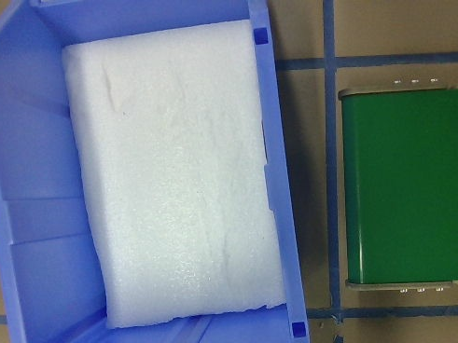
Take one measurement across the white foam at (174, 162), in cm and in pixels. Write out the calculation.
Physical span ~ 25.2 cm
Edge pixels: (155, 32), (196, 314)
Apparent span = sqrt((196 - 155)**2 + (314 - 32)**2) = 285 px
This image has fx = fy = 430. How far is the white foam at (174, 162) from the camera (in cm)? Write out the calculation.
Depth = focal length * physical span / apparent span = 430 * 25.2 / 285 = 38.0 cm
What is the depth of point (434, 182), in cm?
33.4
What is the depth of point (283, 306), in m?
0.395
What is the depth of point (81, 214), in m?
0.381
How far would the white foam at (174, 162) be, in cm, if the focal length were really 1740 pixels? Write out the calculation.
Depth = focal length * physical span / apparent span = 1740 * 25.2 / 285 = 153.9 cm
